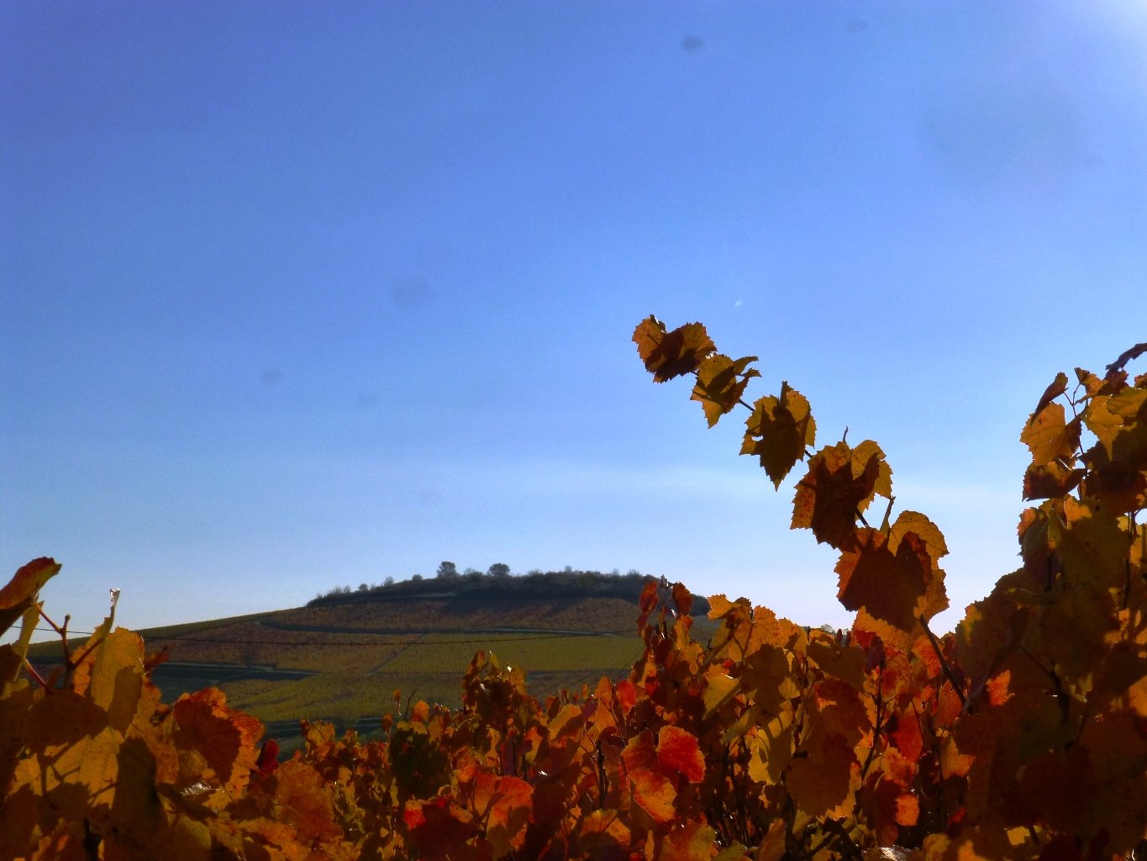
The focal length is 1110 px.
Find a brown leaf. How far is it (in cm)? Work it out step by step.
Position in the image: (839, 492)
Edge pixels: (812, 533), (873, 442)
Apparent size = sqrt((873 - 812)**2 + (533 - 442)**2) = 110 px
Physical size ~ 11.0 cm
Depth = focal length * physical size / apparent size = 1110 * 11.0 / 110 = 111.0 cm
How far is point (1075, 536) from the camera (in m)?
1.061
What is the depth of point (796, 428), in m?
1.135
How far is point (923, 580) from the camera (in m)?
1.108
